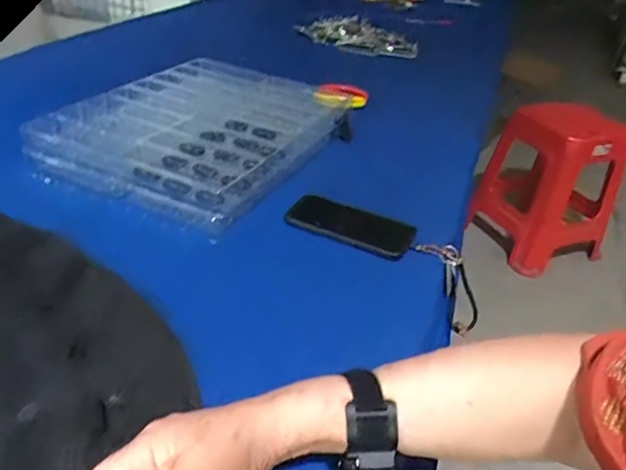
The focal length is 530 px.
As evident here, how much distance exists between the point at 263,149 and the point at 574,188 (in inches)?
66.67

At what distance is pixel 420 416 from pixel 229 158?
1.645 ft

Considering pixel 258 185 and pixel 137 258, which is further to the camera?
pixel 137 258

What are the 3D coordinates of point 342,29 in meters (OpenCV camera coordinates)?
(0.089, -0.617, 1.577)

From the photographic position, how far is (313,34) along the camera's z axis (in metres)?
1.549

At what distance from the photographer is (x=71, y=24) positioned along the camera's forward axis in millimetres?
2436

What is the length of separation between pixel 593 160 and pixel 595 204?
1.313ft

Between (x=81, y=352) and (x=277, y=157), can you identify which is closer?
(x=81, y=352)

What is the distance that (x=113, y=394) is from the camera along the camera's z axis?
452 mm

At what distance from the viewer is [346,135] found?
36.68 inches

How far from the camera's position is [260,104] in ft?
3.075

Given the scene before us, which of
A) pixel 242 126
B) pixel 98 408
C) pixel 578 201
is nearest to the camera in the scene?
pixel 98 408

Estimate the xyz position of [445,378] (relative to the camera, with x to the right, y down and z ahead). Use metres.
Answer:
(0.092, 0.100, 0.365)

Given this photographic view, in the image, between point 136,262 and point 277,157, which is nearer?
point 277,157

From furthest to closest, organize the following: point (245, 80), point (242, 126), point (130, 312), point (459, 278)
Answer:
point (245, 80), point (242, 126), point (459, 278), point (130, 312)

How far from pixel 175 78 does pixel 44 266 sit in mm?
518

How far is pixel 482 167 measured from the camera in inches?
90.47

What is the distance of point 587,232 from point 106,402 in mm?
2190

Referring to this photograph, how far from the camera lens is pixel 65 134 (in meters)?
0.774

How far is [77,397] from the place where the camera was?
0.452 m

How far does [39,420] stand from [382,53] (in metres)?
1.328

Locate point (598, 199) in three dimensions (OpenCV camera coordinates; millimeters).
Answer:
(1163, -146, 2140)

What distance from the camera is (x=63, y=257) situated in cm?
58.9
